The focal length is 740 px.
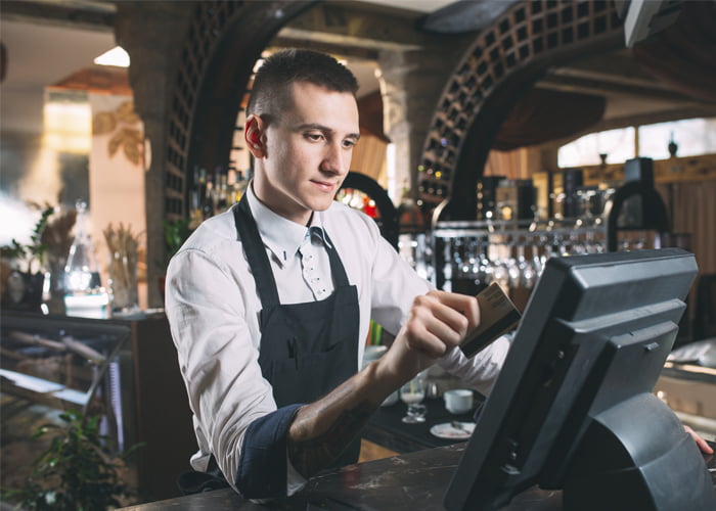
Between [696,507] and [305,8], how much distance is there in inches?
163

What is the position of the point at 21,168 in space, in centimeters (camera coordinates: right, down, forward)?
(-399, -104, 884)

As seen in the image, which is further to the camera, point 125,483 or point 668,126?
point 668,126

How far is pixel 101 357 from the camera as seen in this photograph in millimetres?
3221

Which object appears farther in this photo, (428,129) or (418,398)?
(428,129)

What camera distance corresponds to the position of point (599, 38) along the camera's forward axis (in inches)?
185

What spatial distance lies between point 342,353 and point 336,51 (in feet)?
20.9

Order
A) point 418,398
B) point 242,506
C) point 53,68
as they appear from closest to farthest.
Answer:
point 242,506 → point 418,398 → point 53,68

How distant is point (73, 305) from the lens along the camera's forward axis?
3.76m

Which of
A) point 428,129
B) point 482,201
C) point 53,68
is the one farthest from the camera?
point 53,68

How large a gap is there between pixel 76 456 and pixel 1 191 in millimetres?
6888

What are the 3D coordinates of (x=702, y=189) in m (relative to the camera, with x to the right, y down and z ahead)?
(4.77, -0.91, 10.32)

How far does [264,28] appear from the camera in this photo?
499 centimetres

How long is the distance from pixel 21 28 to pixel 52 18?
2.70 ft

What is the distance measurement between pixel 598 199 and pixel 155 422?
7.37ft

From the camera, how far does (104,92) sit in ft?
29.6

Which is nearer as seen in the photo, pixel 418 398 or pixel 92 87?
pixel 418 398

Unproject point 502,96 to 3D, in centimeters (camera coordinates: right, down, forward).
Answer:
(115, -127, 592)

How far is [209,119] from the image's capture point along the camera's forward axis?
5777 mm

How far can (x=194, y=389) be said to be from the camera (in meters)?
1.26

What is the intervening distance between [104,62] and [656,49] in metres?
5.99

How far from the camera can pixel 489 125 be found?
620 centimetres

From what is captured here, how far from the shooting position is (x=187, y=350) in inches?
50.2
